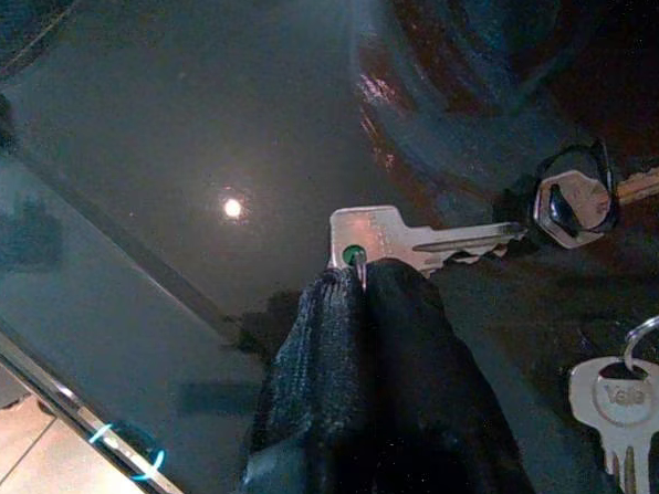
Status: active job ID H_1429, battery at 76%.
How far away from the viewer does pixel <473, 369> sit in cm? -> 6.8 cm
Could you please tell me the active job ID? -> H_1429
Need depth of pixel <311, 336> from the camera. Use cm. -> 7.1 cm
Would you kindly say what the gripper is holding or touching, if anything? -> A silver-coloured metal key
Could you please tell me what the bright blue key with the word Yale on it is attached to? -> The key marked Yale is actually silver-coloured rather than bright blue, and it is attached to a metal ring.
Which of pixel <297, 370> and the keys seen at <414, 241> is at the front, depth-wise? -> Pixel <297, 370>
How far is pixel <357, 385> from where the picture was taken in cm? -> 6.2 cm
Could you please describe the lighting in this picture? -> The scene is rather dim, with a bright spot of light reflected on the dark, glossy surface.
